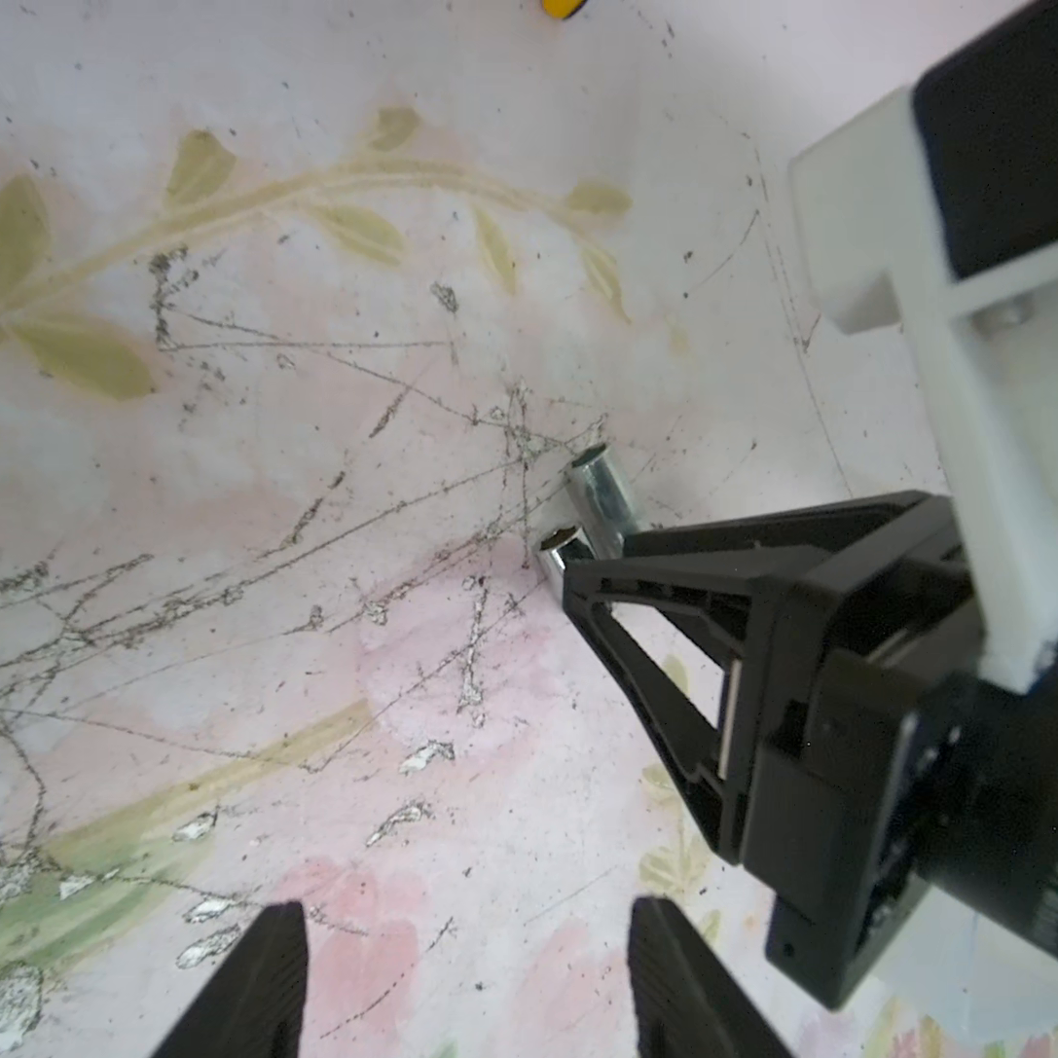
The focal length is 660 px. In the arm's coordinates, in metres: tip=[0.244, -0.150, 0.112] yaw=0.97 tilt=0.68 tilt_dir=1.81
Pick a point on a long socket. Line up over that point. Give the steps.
Long socket: at (598, 490)
Going straight down, the gripper lands at: (298, 773)
Gap right in the picture ≈ 0.092 m
Gap up in the picture ≈ 0.076 m
Picture right, in the arm's axes = (cos(yaw), sin(yaw)) = (cos(0.97), sin(0.97)) = (0.565, 0.825)
Picture up, in the arm's axes = (-sin(yaw), cos(yaw)) = (-0.825, 0.565)
Move = gap right × picture right + gap up × picture up = 0.092 × (0.565, 0.825) + 0.076 × (-0.825, 0.565) = (-0.011, 0.119) m
Target = tip + move = (0.244, -0.150) + (-0.011, 0.119) = (0.233, -0.031) m
Length of the move = √((-0.011)² + 0.119²) = 0.120 m
Lined up to begin with (within 0.02 m)? 0.120 ≥ 0.02, so no
